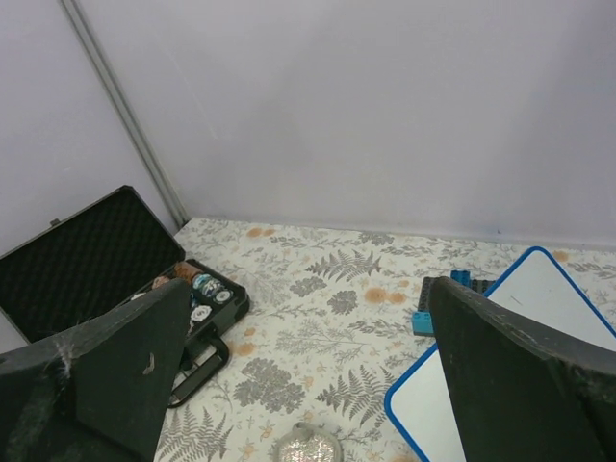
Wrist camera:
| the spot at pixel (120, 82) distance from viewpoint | 0.965 meters |
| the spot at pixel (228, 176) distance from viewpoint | 1.019 meters |
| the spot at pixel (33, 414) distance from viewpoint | 0.066 meters |
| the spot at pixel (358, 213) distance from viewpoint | 0.921 meters |
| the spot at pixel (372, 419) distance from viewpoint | 0.572 meters |
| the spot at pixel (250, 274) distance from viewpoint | 0.896 meters |
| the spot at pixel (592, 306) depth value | 0.507 meters |
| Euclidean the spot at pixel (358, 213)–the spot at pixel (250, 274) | 0.271 meters |
